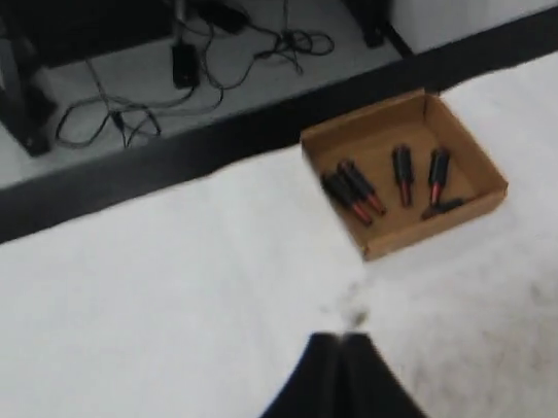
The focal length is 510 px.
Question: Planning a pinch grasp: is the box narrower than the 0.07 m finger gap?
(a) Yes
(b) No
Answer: b

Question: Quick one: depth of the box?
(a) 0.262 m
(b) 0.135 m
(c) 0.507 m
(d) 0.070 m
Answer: c

